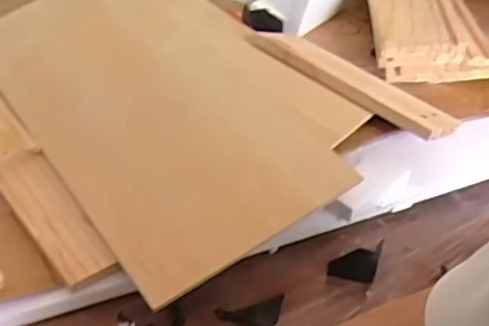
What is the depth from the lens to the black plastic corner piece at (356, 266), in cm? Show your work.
Edges: (327, 265), (377, 265)
True size across the line of sight ≈ 6.0 cm
Size in the image = 377 - 327 = 50 px
Focal length ≈ 600 px
Distance from the camera = focal length * true size / size in the image = 600 * 6.0 / 50 = 72.0 cm
